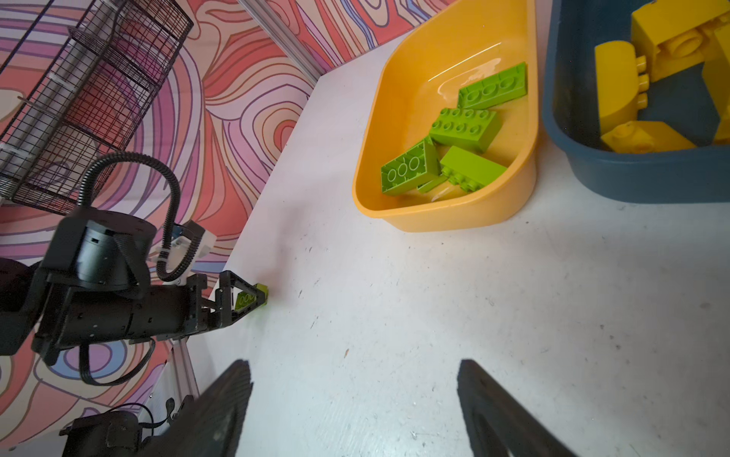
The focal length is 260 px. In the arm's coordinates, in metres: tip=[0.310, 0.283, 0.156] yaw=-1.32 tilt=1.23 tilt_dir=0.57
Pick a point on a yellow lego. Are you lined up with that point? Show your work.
Yellow lego: at (622, 84)
Spot straight below the gripper: (479, 401)
Gap right in the image ~ 0.153 m
Gap up in the image ~ 0.156 m
Image right, in the arm's axes = (cos(yaw), sin(yaw)) = (cos(-1.32), sin(-1.32)) = (0.248, -0.969)
Image up, in the arm's axes = (-sin(yaw), cos(yaw)) = (0.969, 0.248)
Move = gap right * image right + gap up * image up = 0.153 * (0.248, -0.969) + 0.156 * (0.969, 0.248) = (0.189, -0.110) m
Goal = tip + move = (0.310, 0.283) + (0.189, -0.110) = (0.499, 0.173) m
Length of the move = sqrt(0.189**2 + (-0.110)**2) = 0.219 m
Lined up (within 0.02 m)? 0.219 >= 0.02, so no
